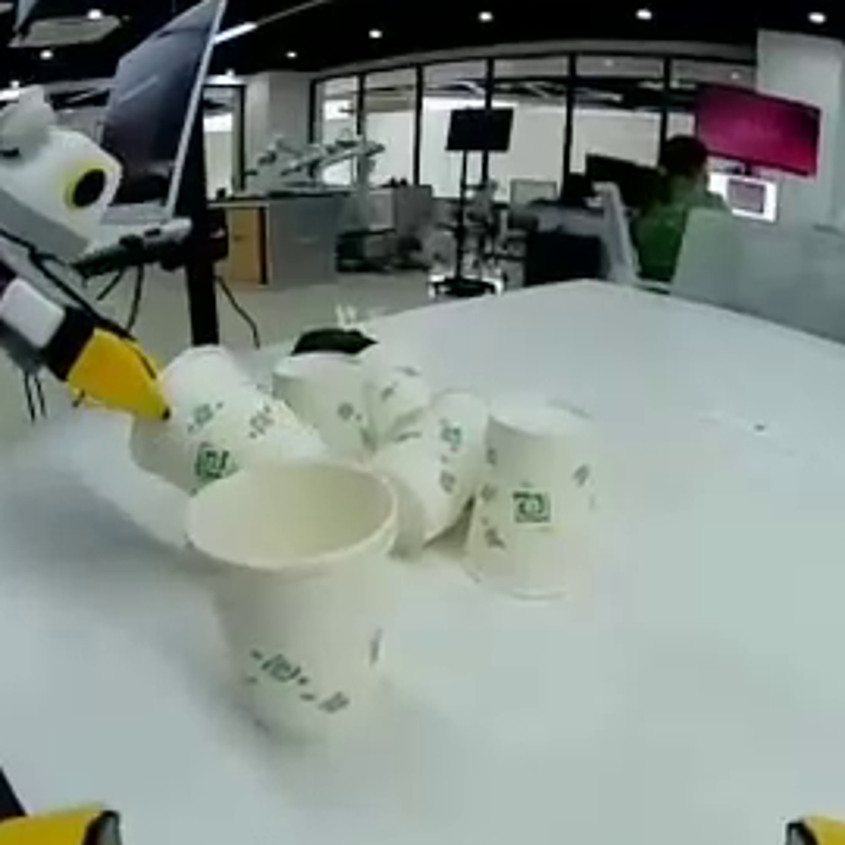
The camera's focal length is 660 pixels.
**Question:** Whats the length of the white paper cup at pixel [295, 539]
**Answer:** 4.1in

